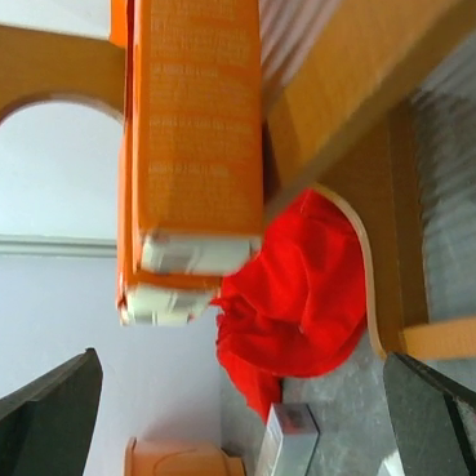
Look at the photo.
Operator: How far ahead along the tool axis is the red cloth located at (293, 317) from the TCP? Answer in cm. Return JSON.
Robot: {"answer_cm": 21}
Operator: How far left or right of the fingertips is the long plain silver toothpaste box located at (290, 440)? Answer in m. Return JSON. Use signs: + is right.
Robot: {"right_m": 0.04}
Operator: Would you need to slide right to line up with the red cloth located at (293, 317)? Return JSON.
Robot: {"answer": true}
